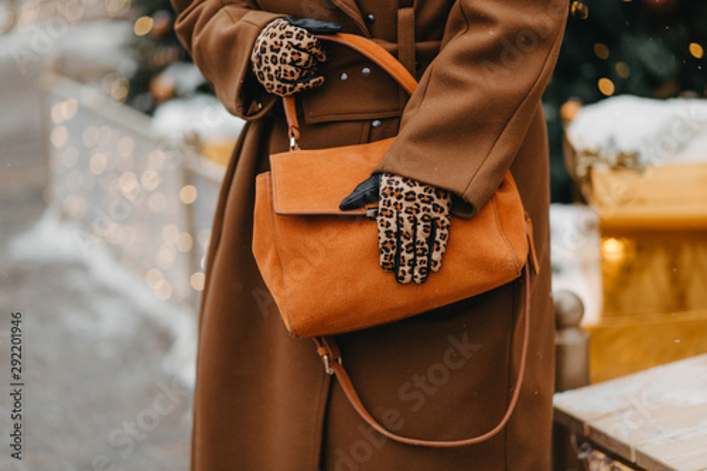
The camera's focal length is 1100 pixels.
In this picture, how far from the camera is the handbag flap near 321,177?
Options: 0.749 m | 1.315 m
1.315 m
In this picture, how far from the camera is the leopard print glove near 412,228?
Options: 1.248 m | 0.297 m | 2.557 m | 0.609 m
1.248 m
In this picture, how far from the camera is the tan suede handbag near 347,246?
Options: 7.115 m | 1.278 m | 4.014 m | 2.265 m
1.278 m
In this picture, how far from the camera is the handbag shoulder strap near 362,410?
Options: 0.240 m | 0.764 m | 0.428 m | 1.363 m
1.363 m
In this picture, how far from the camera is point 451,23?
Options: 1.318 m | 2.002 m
1.318 m
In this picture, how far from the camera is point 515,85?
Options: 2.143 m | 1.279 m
1.279 m
